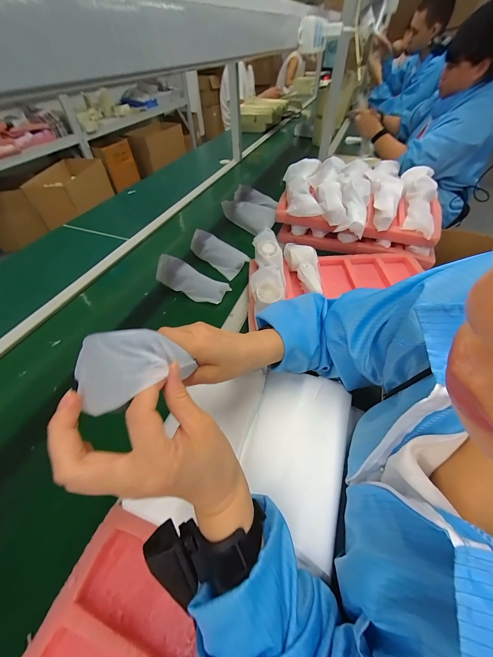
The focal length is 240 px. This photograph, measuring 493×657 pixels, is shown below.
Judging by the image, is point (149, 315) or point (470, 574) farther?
point (149, 315)

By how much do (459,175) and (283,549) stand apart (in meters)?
1.437

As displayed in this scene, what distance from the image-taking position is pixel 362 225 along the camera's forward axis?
60.3 cm

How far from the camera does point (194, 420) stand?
192 millimetres

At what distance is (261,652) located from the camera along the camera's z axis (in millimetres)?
173

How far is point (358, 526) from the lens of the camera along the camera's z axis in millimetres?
249

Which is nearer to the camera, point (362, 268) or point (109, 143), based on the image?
point (362, 268)

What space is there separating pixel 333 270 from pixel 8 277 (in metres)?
0.918

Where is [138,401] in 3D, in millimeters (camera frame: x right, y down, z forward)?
(-74, 50, 166)

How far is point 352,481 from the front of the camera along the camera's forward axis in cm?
27.5

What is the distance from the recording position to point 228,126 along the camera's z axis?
75.30 inches

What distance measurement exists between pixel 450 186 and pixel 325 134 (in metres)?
0.595

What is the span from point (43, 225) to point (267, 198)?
1820mm

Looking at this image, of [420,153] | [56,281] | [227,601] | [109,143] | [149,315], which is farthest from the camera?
[109,143]

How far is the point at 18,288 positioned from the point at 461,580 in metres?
1.018

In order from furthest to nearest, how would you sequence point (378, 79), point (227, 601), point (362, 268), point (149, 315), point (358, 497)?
point (378, 79)
point (362, 268)
point (149, 315)
point (358, 497)
point (227, 601)

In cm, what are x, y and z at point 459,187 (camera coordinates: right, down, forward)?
(92.7, -61.2, 104.8)

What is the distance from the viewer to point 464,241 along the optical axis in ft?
3.568

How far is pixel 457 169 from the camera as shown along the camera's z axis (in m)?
0.990

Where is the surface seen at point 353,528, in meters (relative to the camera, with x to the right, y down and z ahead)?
(0.113, 0.210, 0.254)

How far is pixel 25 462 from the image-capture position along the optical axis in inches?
14.77

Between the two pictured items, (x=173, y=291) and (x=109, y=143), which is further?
(x=109, y=143)

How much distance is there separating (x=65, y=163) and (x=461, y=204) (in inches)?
97.64
